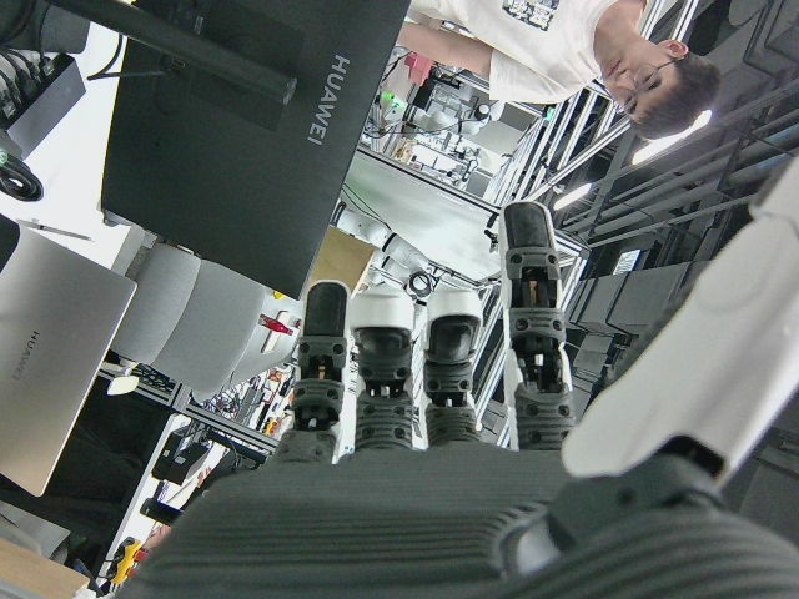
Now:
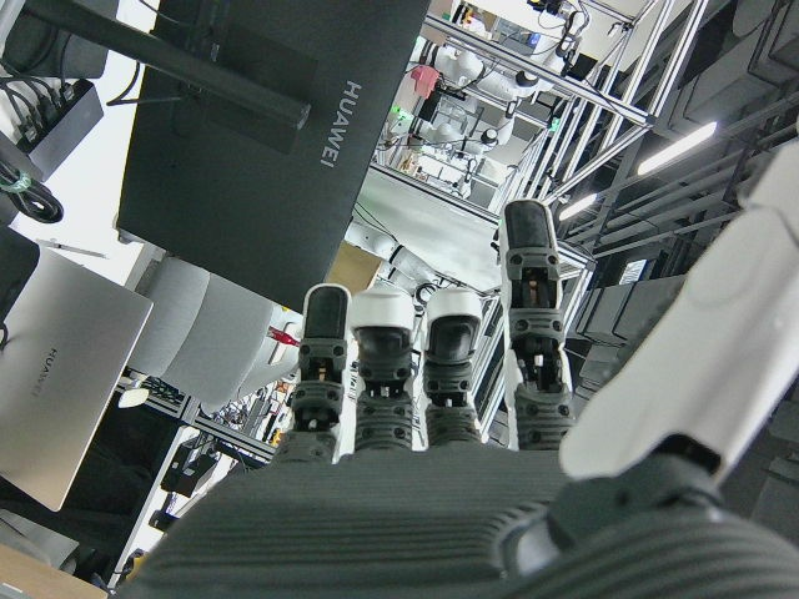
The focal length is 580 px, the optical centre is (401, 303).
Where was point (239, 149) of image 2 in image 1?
[224, 125]
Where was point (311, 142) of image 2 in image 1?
[298, 119]
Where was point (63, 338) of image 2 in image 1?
[44, 320]
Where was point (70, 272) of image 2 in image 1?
[51, 253]
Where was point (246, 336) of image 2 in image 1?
[238, 324]
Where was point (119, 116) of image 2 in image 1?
[100, 91]
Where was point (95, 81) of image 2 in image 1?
[76, 56]
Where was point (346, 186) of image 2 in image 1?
[334, 165]
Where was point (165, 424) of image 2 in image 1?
[155, 412]
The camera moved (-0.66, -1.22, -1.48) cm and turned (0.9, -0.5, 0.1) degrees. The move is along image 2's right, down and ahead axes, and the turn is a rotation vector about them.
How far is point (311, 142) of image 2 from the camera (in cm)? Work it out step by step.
Same point in image 1: (298, 119)
Lens distortion: small
Corrected for the turn = (298, 119) rotated by (-0.9, 0.5, -0.1) degrees = (303, 129)
Shift in y = 129 − 142 = -13 px
Pixels from centre = 129 − 303 = -174 px
Depth = (focal length × move down − pixels from centre × move ahead) / shift = (580 × (-1.22) − (-174) × (-1.48)) / (-13) = (-707.6 − 257.52) / (-13) = -965.12 / (-13) = 74.2 cm
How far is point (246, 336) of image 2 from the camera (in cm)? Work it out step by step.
Same point in image 1: (238, 324)
Lens distortion: small
Corrected for the turn = (238, 324) rotated by (-0.9, 0.5, -0.1) degrees = (243, 333)
Shift in x = 243 − 246 = -3 px, too small to triangulate
Depth ≈ 209.4 cm
